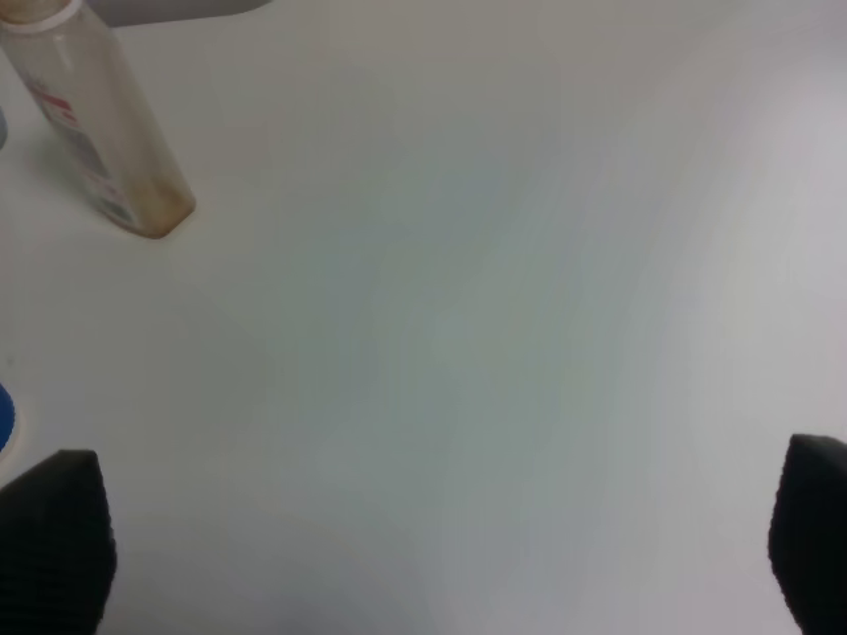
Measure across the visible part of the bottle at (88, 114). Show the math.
Actual size ≈ 4.8 cm
Edges: (56, 133), (136, 86)
Size in pixels = √((136 − 56)² + (133 − 86)²) = 93 px
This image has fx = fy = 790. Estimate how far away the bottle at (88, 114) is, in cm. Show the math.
Distance = focal length × actual size ÷ size in pixels = 790 × 4.8 ÷ 93 = 40.8 cm
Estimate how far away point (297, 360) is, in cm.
41.5
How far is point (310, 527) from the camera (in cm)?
35.8
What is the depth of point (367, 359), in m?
0.41
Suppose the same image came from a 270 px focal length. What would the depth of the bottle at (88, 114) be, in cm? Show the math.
Distance = focal length × actual size ÷ size in pixels = 270 × 4.8 ÷ 93 = 13.9 cm
